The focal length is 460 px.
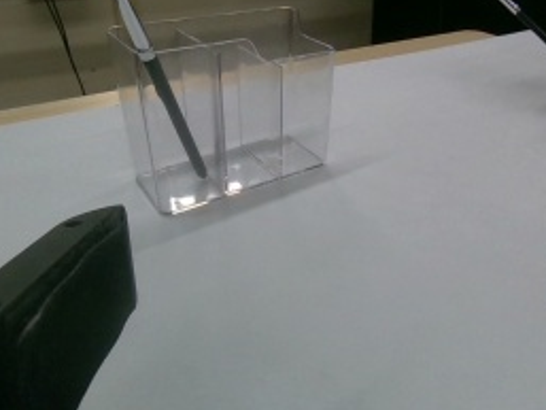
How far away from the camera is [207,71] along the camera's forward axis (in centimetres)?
25.0

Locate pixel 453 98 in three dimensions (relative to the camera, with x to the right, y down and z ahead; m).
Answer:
(0.180, -0.106, 0.446)

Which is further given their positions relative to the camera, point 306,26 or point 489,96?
point 306,26

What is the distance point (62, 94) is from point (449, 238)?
1404 mm

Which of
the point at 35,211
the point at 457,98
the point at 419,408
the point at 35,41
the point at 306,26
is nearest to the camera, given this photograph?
the point at 419,408

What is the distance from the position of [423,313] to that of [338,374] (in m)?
0.056

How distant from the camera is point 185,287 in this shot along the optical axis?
24.0 centimetres

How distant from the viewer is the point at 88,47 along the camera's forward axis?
139.2cm

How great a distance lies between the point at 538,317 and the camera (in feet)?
0.720

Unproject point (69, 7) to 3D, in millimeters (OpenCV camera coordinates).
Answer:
(-572, -557, 1311)

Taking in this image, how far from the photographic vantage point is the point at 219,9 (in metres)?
1.563

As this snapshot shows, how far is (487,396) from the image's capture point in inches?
7.34

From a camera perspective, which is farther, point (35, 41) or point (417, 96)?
point (35, 41)

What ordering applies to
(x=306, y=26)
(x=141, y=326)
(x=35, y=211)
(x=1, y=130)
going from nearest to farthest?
(x=141, y=326) → (x=35, y=211) → (x=1, y=130) → (x=306, y=26)

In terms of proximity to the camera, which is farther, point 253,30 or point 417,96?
point 417,96

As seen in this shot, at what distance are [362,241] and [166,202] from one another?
119 mm

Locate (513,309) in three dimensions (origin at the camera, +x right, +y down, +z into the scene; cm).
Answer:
(12.0, 5.2, 22.5)

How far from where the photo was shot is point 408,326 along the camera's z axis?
0.217m

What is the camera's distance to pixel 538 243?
0.872ft

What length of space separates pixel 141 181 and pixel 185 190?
0.039m

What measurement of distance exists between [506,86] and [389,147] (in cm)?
20.8

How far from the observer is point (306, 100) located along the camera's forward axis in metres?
0.299

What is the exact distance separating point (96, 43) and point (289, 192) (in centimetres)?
130.3
